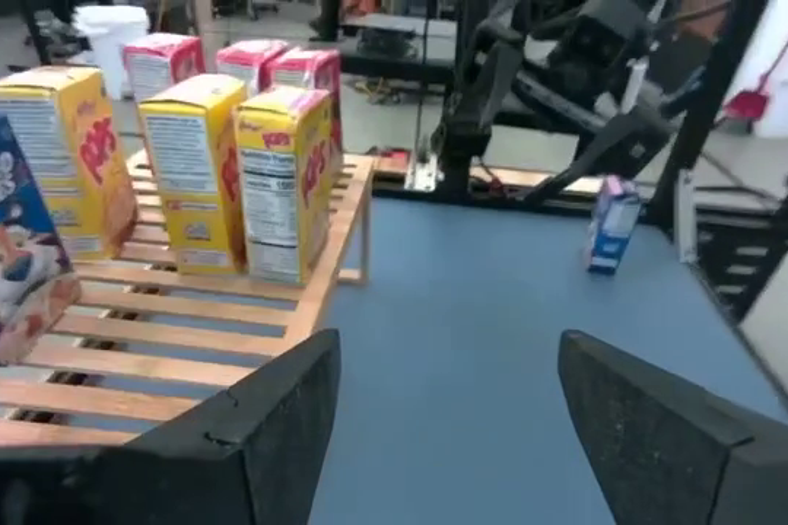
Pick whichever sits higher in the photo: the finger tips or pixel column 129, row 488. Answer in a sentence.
The finger tips are higher in the photo.

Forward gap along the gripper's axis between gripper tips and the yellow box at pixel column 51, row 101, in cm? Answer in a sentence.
The fingertips would draw even with the yellow box at pixel column 51, row 101 after a forward move of 20.0 cm.

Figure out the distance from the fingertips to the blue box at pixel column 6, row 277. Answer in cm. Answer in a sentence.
The Euclidean distance from the gripper fingertips to the blue box at pixel column 6, row 277 is 26.9 cm.

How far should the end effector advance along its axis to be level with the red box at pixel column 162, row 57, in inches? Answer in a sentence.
Along where the gripper points, the separation between its tips and the red box at pixel column 162, row 57 is 13.1 in.

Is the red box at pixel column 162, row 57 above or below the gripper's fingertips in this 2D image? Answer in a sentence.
The red box at pixel column 162, row 57 appears above the gripper's fingertips in the 2D image.

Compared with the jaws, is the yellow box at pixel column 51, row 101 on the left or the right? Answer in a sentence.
Relative to my fingers, the yellow box at pixel column 51, row 101 is on my left.

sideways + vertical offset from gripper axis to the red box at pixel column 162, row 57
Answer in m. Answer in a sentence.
The alignment correction needed for the red box at pixel column 162, row 57 in gripper coordinates is 0.218 m to the left and 0.086 m up.

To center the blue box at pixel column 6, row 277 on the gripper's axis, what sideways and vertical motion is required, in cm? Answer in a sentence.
Aligning the claw with the blue box at pixel column 6, row 277 in the tool frame takes 22.8 cm to the left and 3.6 cm down.

